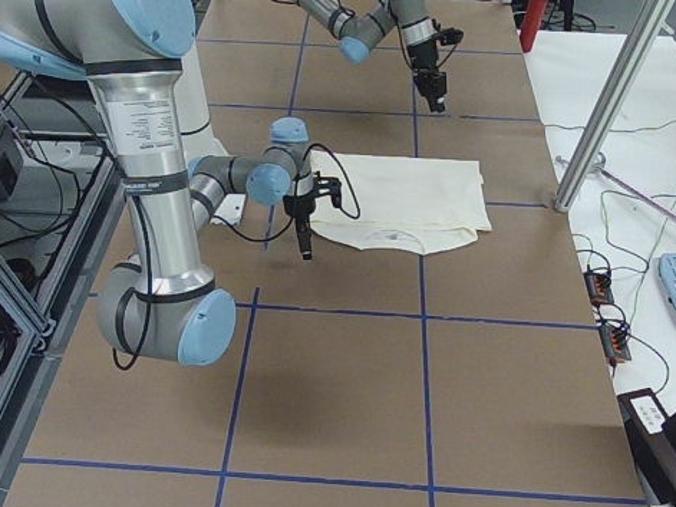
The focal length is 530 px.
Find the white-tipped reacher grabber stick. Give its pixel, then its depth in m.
(642, 196), 1.588 m
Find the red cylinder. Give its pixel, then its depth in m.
(536, 10), 1.990 m
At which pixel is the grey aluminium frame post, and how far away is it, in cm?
(653, 13), 102.1 cm
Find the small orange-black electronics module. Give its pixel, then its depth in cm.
(597, 285), 138.3 cm
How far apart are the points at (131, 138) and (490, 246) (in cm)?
97.4
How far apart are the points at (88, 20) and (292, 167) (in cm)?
49.6
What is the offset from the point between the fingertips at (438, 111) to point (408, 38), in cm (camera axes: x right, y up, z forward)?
-10.0, 14.1, -10.9
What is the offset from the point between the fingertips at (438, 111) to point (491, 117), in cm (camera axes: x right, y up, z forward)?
22.2, 8.0, 24.3
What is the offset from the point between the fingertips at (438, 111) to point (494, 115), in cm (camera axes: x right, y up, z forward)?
23.2, 8.6, 24.7
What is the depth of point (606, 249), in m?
1.504
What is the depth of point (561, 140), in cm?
179.5
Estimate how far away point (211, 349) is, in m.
0.779
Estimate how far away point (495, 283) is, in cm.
130.2
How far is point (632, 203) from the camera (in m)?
1.619
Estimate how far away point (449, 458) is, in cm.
104.2
